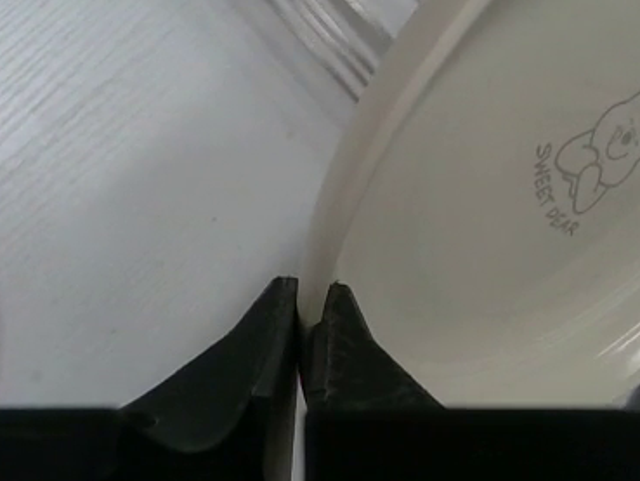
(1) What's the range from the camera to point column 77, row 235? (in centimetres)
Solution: Looks like 34.0 centimetres.
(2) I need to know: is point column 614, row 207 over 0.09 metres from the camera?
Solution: Yes.
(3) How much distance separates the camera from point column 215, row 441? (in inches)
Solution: The depth is 2.5 inches.
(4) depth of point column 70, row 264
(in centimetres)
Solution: The depth is 33.9 centimetres.
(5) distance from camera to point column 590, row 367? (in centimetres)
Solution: 22.6 centimetres, roughly.
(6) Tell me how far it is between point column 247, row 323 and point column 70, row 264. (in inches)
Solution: Somewhere around 9.8 inches.
